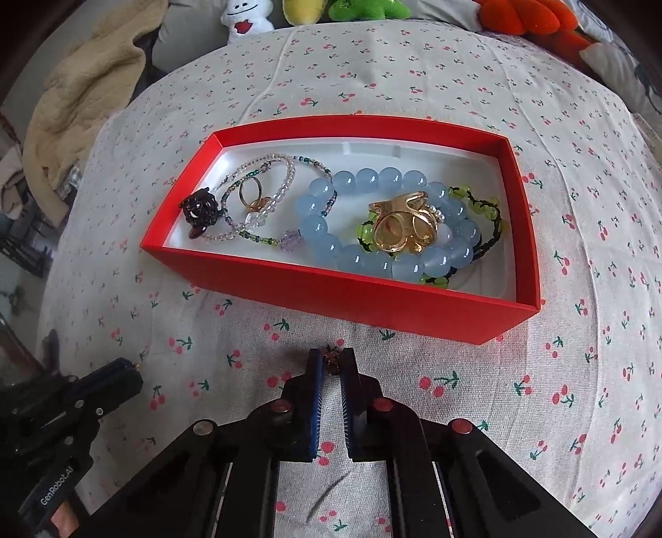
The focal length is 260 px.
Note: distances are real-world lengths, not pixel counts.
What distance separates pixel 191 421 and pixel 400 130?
20.2 centimetres

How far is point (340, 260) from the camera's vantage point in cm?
9.6

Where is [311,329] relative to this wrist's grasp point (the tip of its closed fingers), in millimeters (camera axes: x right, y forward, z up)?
(-12, 2, 17)

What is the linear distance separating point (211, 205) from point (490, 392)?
0.165 m

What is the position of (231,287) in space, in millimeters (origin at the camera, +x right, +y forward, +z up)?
(-53, 128, 2)

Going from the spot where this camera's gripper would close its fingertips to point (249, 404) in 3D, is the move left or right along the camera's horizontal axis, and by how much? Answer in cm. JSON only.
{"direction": "left", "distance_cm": 4.6}

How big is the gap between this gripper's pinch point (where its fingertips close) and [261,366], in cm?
3.9

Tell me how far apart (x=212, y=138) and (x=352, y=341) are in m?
0.156

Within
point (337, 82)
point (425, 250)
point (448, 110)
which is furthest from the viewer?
point (337, 82)

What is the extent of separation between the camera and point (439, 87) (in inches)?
7.30

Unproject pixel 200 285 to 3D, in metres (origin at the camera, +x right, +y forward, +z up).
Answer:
(-0.085, 0.148, 0.003)

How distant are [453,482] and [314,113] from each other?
0.254 meters

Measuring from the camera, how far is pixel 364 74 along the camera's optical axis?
20.0cm

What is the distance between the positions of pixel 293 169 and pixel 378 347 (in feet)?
0.319

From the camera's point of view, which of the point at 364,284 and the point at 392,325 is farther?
the point at 392,325

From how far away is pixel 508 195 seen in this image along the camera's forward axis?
0.290 feet

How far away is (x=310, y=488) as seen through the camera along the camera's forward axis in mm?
100

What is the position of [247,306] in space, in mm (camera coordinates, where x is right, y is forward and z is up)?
(-49, 142, -9)

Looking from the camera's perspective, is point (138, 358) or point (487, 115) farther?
point (487, 115)

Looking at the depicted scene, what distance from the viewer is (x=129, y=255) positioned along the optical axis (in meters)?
0.173

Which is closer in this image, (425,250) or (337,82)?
(425,250)

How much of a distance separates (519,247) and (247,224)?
0.113 metres

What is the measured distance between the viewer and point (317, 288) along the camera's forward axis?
3.64 inches

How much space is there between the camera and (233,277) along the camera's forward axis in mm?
110

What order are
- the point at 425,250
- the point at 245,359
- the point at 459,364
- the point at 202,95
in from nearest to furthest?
the point at 425,250 → the point at 459,364 → the point at 245,359 → the point at 202,95

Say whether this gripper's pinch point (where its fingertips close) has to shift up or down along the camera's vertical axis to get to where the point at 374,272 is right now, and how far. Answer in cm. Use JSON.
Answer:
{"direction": "up", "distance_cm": 4.3}

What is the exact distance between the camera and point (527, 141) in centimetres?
14.6
